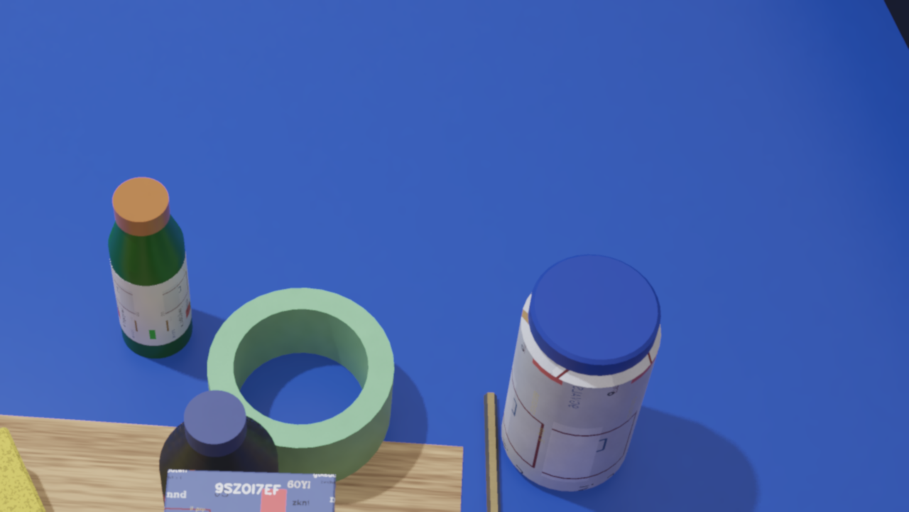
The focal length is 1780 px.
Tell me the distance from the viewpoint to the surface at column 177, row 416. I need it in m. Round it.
1.04

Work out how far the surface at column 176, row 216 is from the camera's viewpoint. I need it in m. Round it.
1.12

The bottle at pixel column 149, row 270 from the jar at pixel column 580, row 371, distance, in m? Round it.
0.25

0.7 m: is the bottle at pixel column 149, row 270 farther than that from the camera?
Yes.

